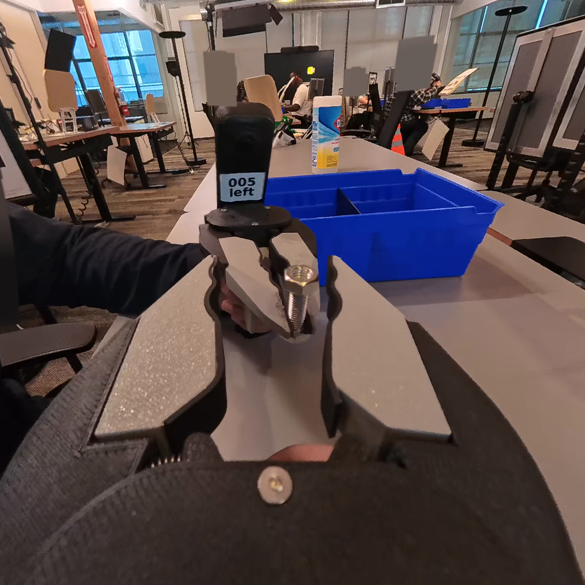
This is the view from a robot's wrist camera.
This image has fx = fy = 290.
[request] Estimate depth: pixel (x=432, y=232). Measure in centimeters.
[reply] 35.9cm
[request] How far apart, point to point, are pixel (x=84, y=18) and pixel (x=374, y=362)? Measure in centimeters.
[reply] 565.0cm
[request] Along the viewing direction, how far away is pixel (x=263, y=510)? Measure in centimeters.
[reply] 4.8cm
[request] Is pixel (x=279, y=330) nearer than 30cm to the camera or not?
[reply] yes
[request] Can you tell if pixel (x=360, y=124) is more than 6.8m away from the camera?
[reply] no
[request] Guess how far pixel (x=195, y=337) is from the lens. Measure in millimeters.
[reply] 84mm
